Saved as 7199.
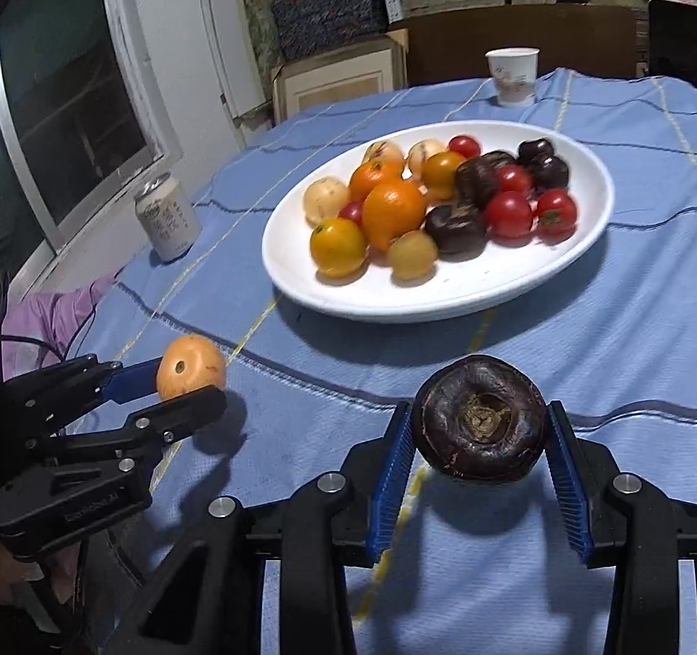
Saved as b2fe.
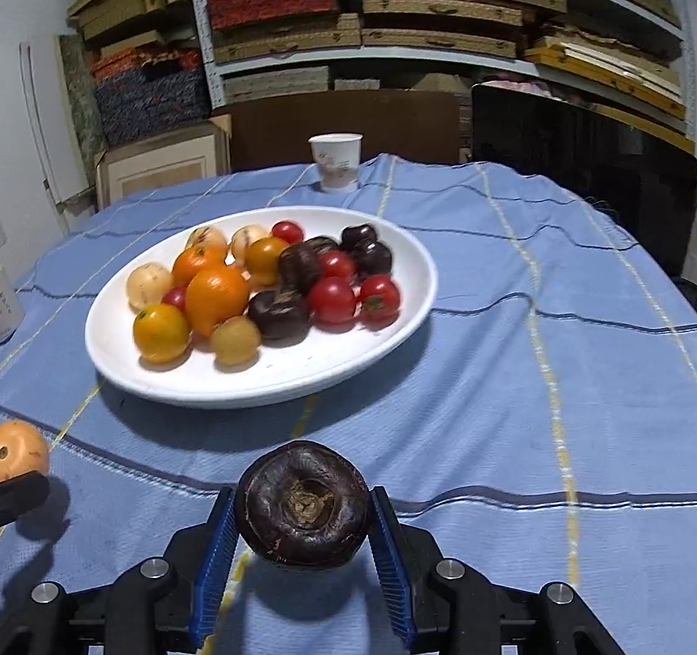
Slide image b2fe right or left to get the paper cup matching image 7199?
right
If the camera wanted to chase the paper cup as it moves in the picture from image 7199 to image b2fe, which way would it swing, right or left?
left
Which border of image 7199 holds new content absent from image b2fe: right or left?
left
